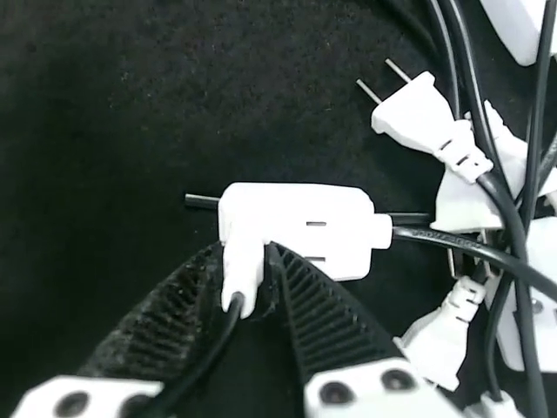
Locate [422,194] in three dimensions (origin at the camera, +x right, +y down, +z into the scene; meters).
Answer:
(0.054, -0.003, 0.143)

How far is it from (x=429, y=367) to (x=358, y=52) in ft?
0.36

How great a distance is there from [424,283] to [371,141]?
55 mm

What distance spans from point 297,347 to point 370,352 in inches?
0.62

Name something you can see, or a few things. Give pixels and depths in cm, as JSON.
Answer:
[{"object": "white rectangular outlet socket block", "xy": [300, 233], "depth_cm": 12.5}]

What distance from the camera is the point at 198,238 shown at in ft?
0.46

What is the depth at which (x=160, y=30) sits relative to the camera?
13.5 centimetres

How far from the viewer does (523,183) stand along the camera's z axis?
5.08 inches

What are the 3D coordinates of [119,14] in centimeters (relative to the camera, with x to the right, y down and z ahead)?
(-5.2, -6.3, 13.4)

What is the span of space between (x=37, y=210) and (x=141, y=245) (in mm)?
37

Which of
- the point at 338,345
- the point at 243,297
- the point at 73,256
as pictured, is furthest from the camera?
the point at 73,256

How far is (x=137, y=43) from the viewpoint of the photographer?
0.13 metres

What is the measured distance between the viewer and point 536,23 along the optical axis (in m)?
0.13

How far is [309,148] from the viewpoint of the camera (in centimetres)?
14.0

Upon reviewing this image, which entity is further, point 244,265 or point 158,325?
point 244,265

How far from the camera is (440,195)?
0.428 ft

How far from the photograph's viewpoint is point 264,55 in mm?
137

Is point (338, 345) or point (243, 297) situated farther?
point (243, 297)
